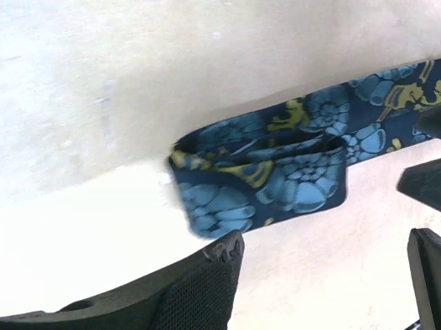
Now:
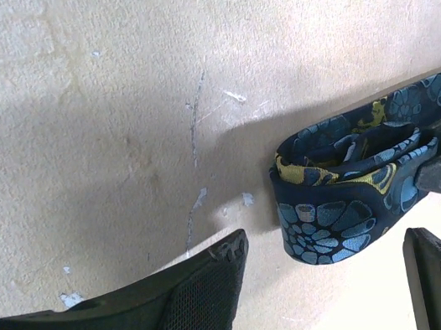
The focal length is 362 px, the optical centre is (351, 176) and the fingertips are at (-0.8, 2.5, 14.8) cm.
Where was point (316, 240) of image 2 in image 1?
[199, 216]
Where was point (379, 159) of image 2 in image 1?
[253, 156]
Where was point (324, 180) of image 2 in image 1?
[198, 166]
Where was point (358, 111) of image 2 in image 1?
[272, 109]
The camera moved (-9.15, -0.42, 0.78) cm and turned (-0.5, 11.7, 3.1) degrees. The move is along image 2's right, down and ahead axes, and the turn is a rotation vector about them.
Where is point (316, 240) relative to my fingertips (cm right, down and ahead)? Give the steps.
Match in image 1: (199, 216)
Lens distortion: small
With the camera's turn undone = (199, 216) rotated by (0.5, -11.7, -3.1) degrees = (105, 229)
Disparity in x = 105 - 316 = -211 px
Pixels from centre = 105 - 351 = -246 px
Depth = (focal length × move right - pixels from centre × move ahead) / disparity = (362 × (-9.15) - (-246) × 0.78) / (-211) = (-3312.3 - (-191.88)) / (-211) = -3120.42 / (-211) = 14.8 cm
Right of the camera = (x - centre x) × depth / focal length = (316 - 351) × 14.8 / 362 = -1.4 cm
Down from the camera = (y - centre y) × depth / focal length = (240 - 176) × 14.8 / 362 = 2.6 cm
From the fingertips = (right, down, depth) - fingertips = (-1.4, 2.6, 14.8) - (-0.8, 2.5, 14.8) = (-0.6, 0.1, 0.0) cm
If I closed now, would that point be between the fingertips? yes
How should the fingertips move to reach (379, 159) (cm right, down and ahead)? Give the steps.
Match in image 1: (253, 156)
Lens distortion: small
With the camera's turn undone = (253, 156) rotated by (0.5, -11.7, -3.1) degrees = (167, 159)
Disparity in x = 167 - 379 = -212 px
Pixels from centre = 167 - 351 = -184 px
Depth = (focal length × move right - pixels from centre × move ahead) / disparity = (362 × (-9.15) - (-184) × 0.78) / (-212) = (-3312.3 - (-143.52)) / (-212) = -3168.78 / (-212) = 14.9 cm
Right of the camera = (x - centre x) × depth / focal length = (379 - 351) × 14.9 / 362 = 1.2 cm
Down from the camera = (y - centre y) × depth / focal length = (159 - 176) × 14.9 / 362 = -0.7 cm
From the fingertips = (right, down, depth) - fingertips = (1.2, -0.7, 14.9) - (-0.8, 2.5, 14.8) = (2.0, -3.2, 0.1) cm
If I closed now, would that point be between the fingertips? no
